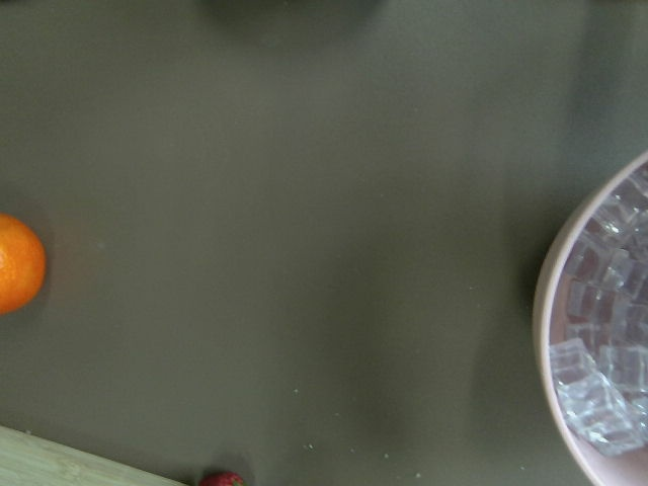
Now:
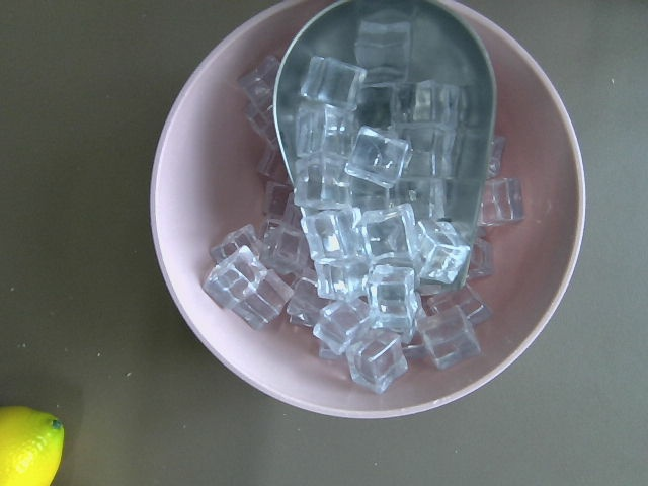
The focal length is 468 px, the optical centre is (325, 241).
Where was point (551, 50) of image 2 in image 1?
out of view
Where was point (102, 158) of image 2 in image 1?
[381, 258]
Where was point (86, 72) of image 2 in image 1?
[361, 172]
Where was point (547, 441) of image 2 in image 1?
out of view
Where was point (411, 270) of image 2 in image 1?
out of view
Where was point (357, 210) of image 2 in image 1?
out of view
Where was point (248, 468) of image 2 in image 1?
out of view
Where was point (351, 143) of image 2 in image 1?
out of view
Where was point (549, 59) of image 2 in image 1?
out of view
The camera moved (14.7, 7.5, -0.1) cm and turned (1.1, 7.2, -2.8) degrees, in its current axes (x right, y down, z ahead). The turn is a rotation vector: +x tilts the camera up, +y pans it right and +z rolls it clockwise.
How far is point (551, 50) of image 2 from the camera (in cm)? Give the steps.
In image 1: out of view, so can't triangulate
Depth ~ 30.8 cm
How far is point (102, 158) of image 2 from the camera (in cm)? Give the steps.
In image 1: (381, 258)
Lens distortion: small
Without the rotation = (381, 258) rotated by (-1.1, -7.2, 2.8) degrees = (321, 268)
Parallax in x = 321 - 102 = 219 px
Pixels from centre = 321 - 325 = -4 px
Depth = (focal length * move right - pixels from centre * move ahead) / parallax = (468 * 14.7 - (-4) * (-0.1)) / 219 = (6879.6 - 0.4) / 219 = 6879.2 / 219 = 31.4 cm
